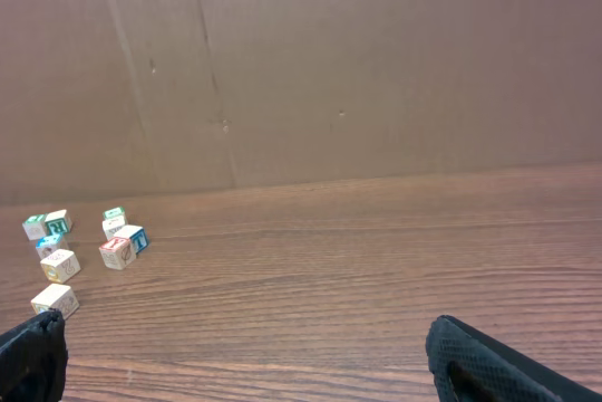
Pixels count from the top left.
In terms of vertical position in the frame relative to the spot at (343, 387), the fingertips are further up.
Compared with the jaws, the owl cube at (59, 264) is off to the left.
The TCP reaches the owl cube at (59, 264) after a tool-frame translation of 24.9 cm left, 19.1 cm down and 30.6 cm forward.
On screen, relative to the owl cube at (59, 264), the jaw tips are lower.
